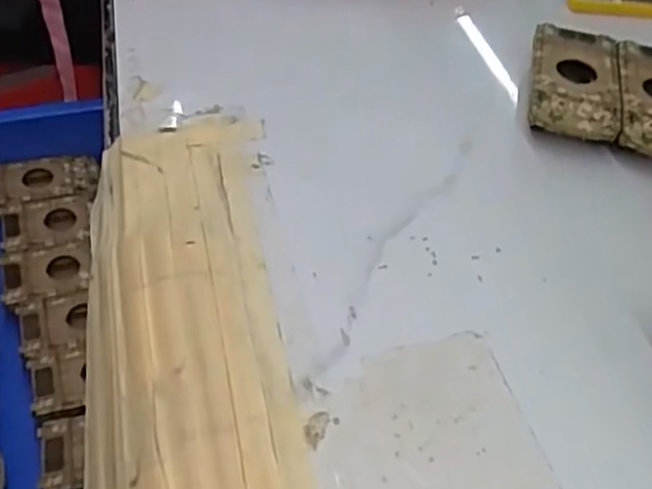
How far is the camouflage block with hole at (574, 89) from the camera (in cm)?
43.0
